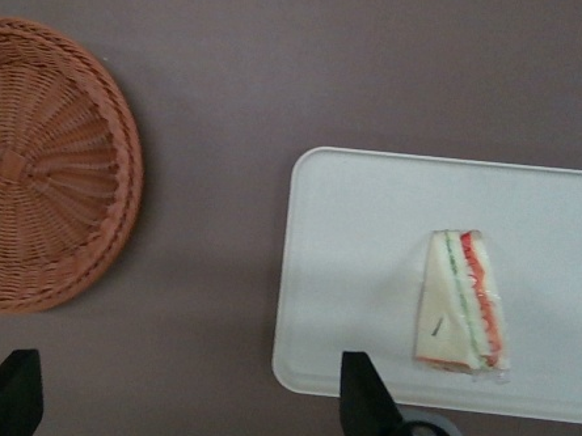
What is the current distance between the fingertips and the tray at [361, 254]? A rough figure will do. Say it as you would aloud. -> Four hundred one millimetres.
